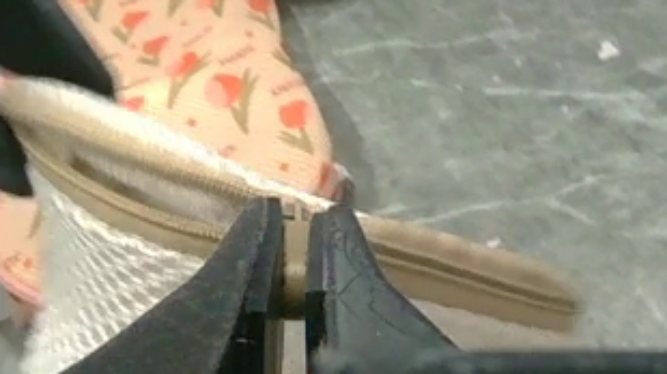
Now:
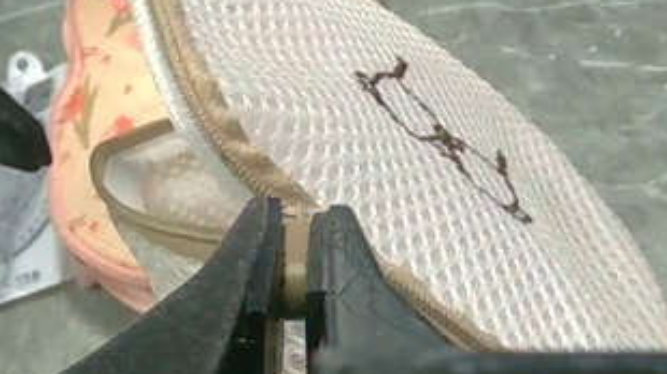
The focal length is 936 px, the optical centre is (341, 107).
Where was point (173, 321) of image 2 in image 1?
on the gripper
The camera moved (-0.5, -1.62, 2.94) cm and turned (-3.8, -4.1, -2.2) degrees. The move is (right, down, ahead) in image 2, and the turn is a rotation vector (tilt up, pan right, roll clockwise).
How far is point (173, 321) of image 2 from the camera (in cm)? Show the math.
In image 1: it moves with the camera, so can't triangulate
Depth by eye ≈ 9.3 cm
